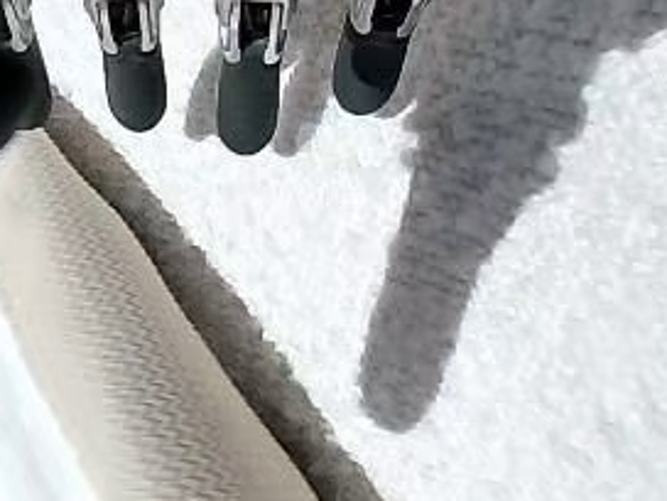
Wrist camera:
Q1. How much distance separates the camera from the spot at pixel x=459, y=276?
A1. About 6.3 inches

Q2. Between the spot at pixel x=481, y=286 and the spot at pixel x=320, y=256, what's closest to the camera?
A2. The spot at pixel x=481, y=286

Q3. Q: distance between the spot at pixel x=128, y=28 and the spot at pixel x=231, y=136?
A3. About 1.3 inches

